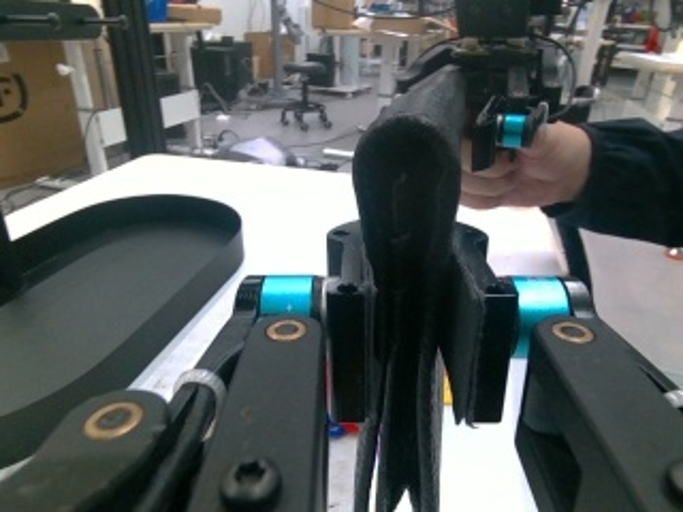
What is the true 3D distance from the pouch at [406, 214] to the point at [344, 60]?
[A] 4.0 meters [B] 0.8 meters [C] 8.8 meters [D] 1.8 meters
A
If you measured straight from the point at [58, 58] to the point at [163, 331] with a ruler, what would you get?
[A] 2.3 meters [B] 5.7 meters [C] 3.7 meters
A
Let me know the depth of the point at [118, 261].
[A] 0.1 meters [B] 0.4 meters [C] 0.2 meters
B
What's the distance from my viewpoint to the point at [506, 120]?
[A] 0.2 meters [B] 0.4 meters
A
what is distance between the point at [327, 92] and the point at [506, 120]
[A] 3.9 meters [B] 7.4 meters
A
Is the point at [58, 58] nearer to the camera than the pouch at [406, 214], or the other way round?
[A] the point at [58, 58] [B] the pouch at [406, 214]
B
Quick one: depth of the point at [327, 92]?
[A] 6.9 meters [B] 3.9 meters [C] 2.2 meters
B
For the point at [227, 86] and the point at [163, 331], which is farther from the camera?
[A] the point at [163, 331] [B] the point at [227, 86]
B
